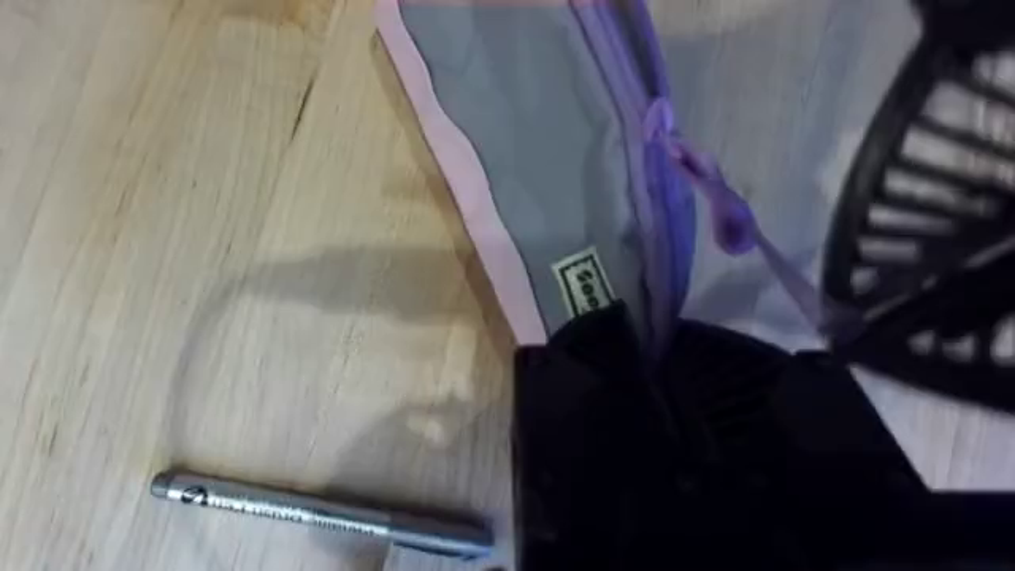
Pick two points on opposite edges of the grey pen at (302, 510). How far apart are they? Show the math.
True size ≈ 14.2 cm
Edges: (151, 484), (493, 545)
Apparent size = √((493 - 151)² + (545 - 484)²) = 347 px
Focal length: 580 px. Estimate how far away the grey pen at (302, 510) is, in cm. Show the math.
Depth = focal length · true size / apparent size = 580 · 14.2 / 347 = 23.7 cm
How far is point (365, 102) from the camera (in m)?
0.266
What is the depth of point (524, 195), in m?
0.202
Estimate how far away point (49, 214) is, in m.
0.248
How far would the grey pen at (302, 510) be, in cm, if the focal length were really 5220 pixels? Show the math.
Depth = focal length · true size / apparent size = 5220 · 14.2 / 347 = 213.6 cm
